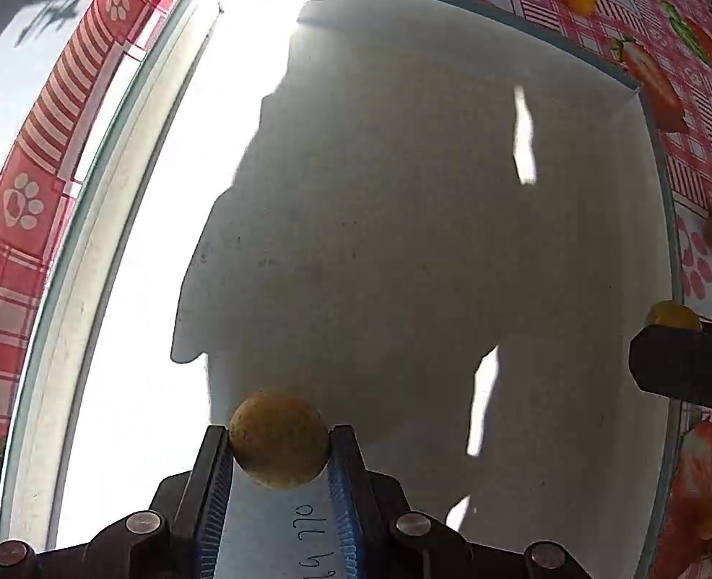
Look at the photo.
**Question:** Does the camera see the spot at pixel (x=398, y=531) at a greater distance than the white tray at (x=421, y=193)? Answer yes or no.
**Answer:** No

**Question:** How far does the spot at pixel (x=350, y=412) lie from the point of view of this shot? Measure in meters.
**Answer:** 0.137 meters

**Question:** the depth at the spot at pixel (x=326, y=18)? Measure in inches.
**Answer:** 7.0 inches

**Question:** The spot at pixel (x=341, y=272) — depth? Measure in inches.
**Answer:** 5.9 inches

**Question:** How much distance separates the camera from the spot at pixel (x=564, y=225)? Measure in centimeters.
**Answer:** 17.2 centimeters

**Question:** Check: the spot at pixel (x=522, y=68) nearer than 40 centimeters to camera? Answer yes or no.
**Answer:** Yes

